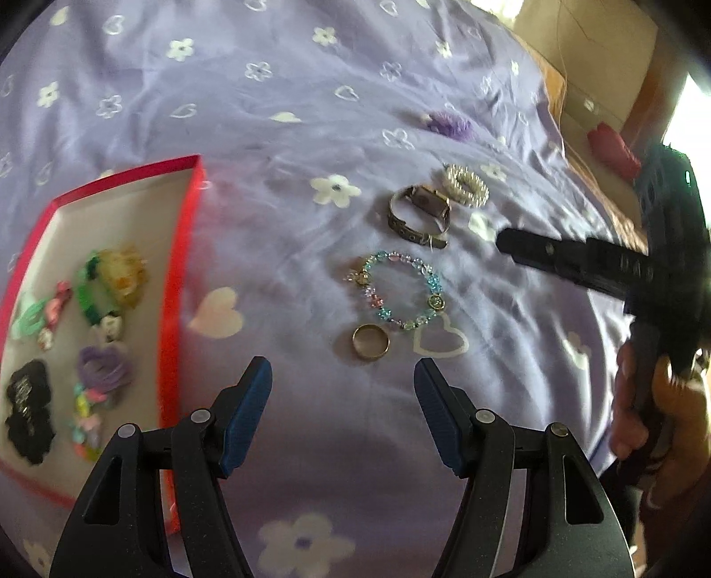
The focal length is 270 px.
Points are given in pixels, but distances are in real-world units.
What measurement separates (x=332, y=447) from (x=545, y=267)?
0.154 meters

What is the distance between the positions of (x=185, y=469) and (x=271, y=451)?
0.076m

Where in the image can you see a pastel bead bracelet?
[397, 289]

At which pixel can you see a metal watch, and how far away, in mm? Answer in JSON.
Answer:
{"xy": [420, 216], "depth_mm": 234}

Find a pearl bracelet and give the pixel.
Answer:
[466,184]

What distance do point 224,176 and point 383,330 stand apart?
20.6 centimetres

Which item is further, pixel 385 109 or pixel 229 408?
pixel 385 109

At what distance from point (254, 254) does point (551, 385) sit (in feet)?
0.779

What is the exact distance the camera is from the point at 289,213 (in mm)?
213

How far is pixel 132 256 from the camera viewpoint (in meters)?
0.145

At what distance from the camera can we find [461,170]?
28.6 centimetres

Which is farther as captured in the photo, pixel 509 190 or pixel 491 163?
pixel 491 163

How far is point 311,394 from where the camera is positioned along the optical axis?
138mm

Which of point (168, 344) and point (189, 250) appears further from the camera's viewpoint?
point (189, 250)

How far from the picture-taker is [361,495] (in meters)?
0.109

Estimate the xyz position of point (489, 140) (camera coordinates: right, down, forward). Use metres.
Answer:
(0.281, -0.292, 0.413)

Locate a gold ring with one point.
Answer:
[371,341]

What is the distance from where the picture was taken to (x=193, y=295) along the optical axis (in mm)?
164

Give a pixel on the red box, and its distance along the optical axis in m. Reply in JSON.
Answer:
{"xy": [177, 284], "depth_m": 0.155}

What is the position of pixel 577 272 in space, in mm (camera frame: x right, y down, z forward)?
(128, -11, 109)

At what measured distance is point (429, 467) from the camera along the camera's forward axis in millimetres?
117

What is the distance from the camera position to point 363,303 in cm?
17.8
